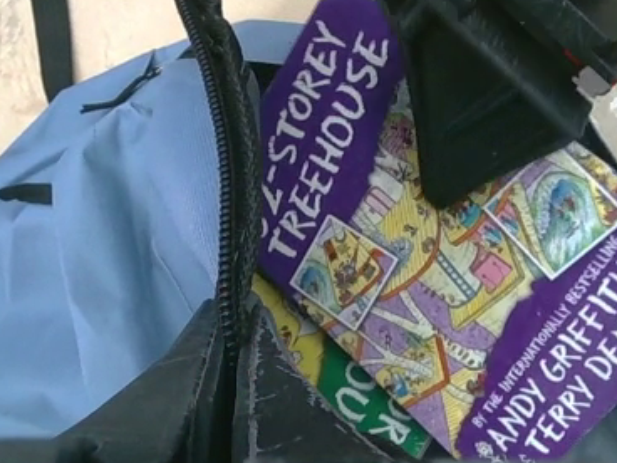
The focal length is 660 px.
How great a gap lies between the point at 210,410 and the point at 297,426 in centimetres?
1.4

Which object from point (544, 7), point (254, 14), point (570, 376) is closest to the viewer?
point (544, 7)

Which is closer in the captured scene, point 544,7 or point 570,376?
point 544,7

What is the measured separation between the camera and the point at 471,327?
10.57 inches

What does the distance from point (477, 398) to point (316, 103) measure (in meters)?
0.138

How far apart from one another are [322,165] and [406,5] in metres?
0.086

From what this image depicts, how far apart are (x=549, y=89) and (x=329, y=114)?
3.82 inches

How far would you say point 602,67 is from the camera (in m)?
0.189

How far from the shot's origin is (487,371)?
0.268 meters

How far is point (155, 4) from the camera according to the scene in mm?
454

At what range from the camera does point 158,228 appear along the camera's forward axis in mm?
316

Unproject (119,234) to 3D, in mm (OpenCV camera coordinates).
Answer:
(-93, 1, 317)

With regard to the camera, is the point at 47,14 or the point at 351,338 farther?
the point at 47,14

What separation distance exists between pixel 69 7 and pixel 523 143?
378 mm

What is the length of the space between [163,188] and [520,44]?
17.9 cm

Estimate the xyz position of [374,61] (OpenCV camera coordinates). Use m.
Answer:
(0.027, -0.069, 0.266)

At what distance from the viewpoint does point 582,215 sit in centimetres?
24.9

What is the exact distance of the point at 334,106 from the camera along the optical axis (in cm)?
27.4

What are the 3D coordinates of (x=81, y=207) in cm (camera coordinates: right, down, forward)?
(-11.1, -1.2, 31.4)

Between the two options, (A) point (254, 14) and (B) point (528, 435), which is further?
(A) point (254, 14)

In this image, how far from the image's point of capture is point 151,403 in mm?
87

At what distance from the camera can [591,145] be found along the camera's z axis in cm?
30.7

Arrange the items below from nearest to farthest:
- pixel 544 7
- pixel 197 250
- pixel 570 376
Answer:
pixel 544 7, pixel 570 376, pixel 197 250
